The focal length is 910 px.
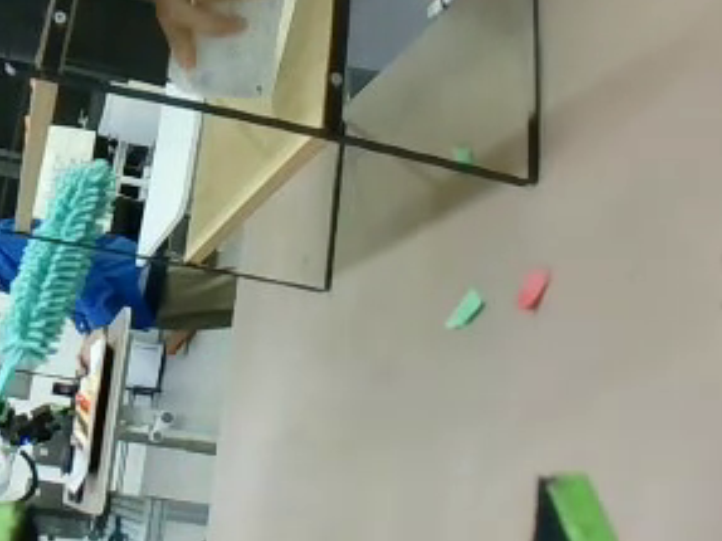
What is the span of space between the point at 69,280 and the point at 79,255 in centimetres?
3.4

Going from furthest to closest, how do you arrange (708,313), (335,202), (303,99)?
1. (335,202)
2. (303,99)
3. (708,313)

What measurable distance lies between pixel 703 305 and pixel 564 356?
12.6cm

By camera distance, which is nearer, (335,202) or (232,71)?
(232,71)

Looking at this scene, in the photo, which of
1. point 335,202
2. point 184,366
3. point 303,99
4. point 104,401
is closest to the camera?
point 303,99

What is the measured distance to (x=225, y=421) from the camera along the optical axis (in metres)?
1.277

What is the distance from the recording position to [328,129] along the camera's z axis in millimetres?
573

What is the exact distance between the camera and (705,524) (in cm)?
41.4

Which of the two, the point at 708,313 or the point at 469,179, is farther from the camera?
the point at 469,179

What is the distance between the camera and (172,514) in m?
2.644

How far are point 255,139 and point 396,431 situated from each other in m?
0.272

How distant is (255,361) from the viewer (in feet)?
3.911

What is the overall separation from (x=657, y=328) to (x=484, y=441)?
18.7 centimetres

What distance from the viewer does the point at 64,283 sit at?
3.508 feet

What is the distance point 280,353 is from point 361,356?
265mm

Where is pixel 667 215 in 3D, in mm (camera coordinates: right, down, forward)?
(172, -30, 487)

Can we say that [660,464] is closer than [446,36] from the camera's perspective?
Yes

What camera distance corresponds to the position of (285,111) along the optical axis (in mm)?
628

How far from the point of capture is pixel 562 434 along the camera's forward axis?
0.544 meters

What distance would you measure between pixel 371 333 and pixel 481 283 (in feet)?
0.667

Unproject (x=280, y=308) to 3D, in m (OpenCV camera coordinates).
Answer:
(-0.101, 0.048, 1.139)

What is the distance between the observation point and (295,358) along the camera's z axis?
1.047 meters

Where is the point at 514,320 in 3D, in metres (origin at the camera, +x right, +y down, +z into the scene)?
(0.106, 0.034, 0.618)
